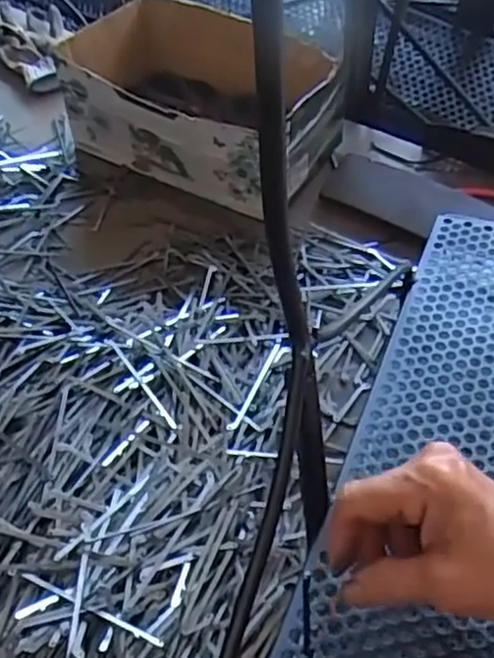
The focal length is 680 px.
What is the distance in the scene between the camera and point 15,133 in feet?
2.743

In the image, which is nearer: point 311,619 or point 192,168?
point 311,619

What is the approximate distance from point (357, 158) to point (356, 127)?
8.1 cm

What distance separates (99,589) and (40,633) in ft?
0.132

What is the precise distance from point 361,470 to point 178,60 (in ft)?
1.962

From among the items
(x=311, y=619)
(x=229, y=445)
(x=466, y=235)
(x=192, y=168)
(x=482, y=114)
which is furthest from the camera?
(x=482, y=114)

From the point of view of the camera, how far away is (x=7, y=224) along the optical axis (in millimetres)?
726

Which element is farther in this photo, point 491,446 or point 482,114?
point 482,114

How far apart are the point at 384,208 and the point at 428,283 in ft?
0.592

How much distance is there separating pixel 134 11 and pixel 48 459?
540mm

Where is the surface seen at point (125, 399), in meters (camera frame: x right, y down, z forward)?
(-0.097, 0.055, 0.548)

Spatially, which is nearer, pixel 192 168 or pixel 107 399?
pixel 107 399

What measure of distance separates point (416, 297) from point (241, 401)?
0.163 m

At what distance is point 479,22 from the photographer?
0.826 metres

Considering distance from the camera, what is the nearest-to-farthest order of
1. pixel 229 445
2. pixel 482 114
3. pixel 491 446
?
pixel 491 446, pixel 229 445, pixel 482 114

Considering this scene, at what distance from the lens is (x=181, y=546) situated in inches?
18.00

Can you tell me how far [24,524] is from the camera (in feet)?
1.542

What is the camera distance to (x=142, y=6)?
2.592ft

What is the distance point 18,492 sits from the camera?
19.37 inches

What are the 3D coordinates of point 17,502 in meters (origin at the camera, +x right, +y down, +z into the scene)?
(-0.160, 0.120, 0.485)

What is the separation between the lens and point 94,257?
693mm

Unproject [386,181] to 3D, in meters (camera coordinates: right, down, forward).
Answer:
(0.150, -0.159, 0.727)

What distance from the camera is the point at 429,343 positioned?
50.9 centimetres
